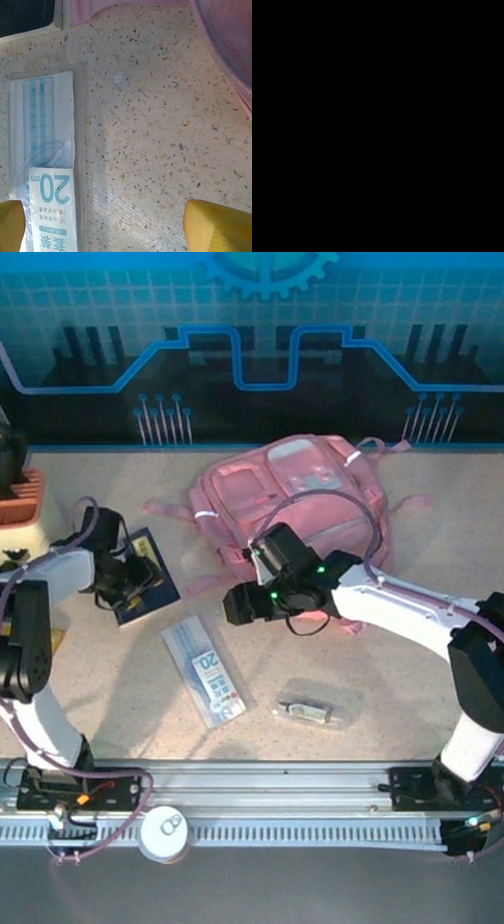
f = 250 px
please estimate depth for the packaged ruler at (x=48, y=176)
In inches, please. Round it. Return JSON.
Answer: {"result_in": 8}
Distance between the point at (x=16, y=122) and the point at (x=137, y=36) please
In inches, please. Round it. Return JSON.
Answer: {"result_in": 5}
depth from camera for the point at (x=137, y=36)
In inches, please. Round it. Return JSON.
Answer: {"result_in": 8}
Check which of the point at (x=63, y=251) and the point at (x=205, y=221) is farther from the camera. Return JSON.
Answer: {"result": "point at (x=63, y=251)"}
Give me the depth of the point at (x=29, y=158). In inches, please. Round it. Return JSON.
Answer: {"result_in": 9}
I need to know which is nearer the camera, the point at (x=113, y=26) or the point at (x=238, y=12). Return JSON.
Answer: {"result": "point at (x=238, y=12)"}
